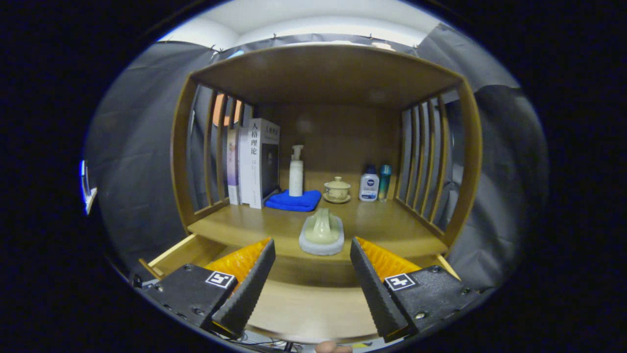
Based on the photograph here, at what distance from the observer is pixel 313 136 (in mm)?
511

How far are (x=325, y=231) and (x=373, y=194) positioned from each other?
317 mm

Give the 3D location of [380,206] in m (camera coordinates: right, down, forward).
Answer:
(0.194, 0.096, 0.452)

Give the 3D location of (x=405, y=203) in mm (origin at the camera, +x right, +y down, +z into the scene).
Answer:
(269, 83, 424)

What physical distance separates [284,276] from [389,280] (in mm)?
254

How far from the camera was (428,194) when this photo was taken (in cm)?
31.1

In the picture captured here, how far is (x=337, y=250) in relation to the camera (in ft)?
0.730

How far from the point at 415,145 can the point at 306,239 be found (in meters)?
0.392

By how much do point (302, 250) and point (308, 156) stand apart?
14.58 inches

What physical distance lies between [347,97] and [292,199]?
1.217 feet

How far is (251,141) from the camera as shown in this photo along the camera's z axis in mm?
360

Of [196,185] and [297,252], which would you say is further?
[196,185]

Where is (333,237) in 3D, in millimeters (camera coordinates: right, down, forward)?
(25, 104, 231)

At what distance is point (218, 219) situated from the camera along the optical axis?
29.7cm

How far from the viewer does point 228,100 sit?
33.9cm

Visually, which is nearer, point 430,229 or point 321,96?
point 430,229

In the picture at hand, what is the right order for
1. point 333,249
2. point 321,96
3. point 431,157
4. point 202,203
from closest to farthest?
point 333,249, point 431,157, point 321,96, point 202,203

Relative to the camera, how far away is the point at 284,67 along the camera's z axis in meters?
0.227

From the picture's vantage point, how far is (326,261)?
204 millimetres

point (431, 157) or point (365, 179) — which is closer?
point (431, 157)

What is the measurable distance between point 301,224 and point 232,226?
14.7cm

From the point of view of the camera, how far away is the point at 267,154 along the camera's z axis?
0.422 m

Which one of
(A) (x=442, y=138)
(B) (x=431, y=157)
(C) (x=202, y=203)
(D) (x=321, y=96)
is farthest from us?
(C) (x=202, y=203)
